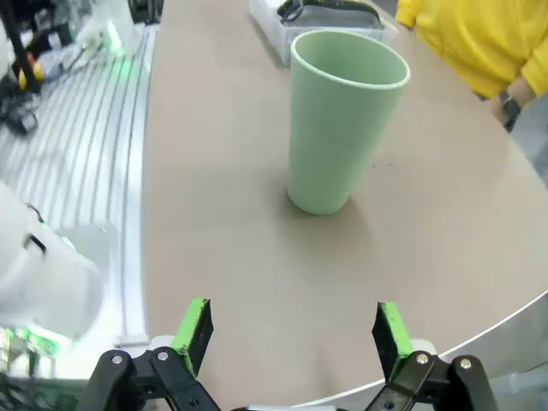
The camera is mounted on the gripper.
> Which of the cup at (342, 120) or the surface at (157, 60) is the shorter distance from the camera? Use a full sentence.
Comparing the cup at (342, 120) with the surface at (157, 60), the nearer to the camera is the cup at (342, 120).
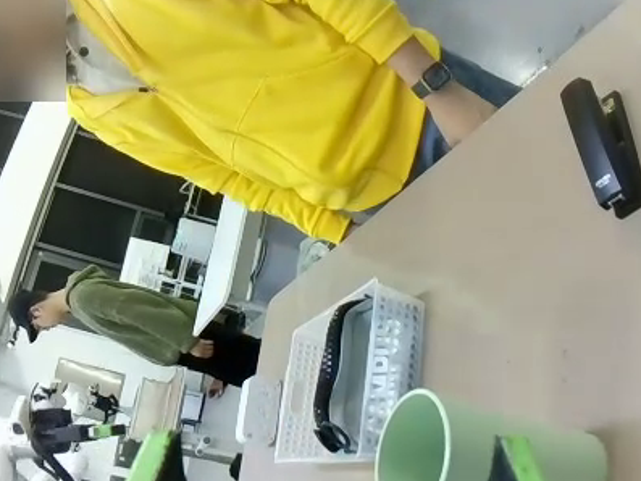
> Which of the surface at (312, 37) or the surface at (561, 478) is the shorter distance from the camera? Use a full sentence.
Comparing the surface at (312, 37) with the surface at (561, 478), the nearer to the camera is the surface at (561, 478).
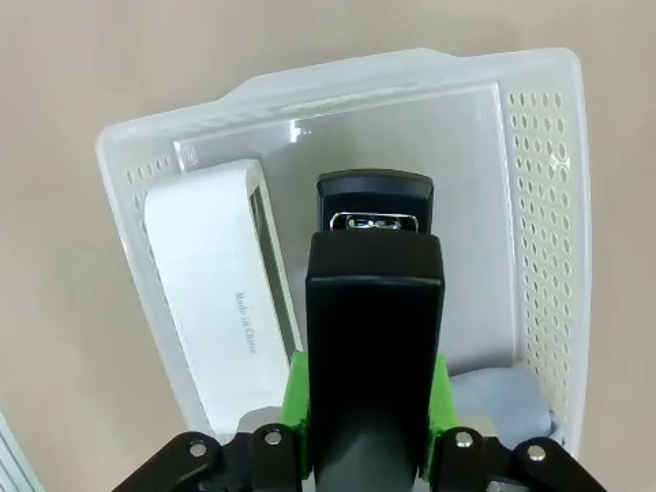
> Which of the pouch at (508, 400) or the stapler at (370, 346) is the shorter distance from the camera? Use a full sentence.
Comparing the pouch at (508, 400) with the stapler at (370, 346), the nearer to the camera is the stapler.
